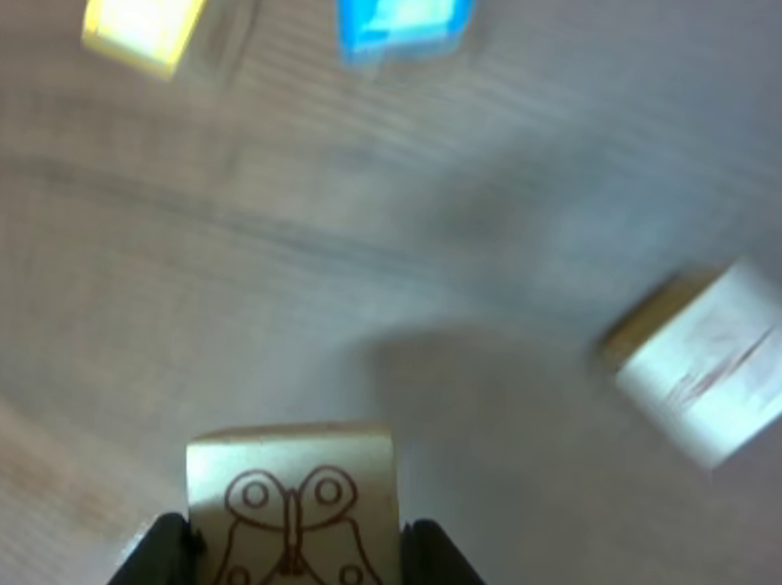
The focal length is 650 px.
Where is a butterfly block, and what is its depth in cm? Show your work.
Position in the image: (293, 497)
Edge pixels: (203, 539), (397, 530)
Span in the image = √((397 − 203)² + (539 − 530)²) = 194 px
Actual span ≈ 2.6 cm
Depth = focal length × actual span / span in the image = 650 × 2.6 / 194 = 8.7 cm
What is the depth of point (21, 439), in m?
0.221
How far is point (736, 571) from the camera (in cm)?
17.0
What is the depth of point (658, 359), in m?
0.144
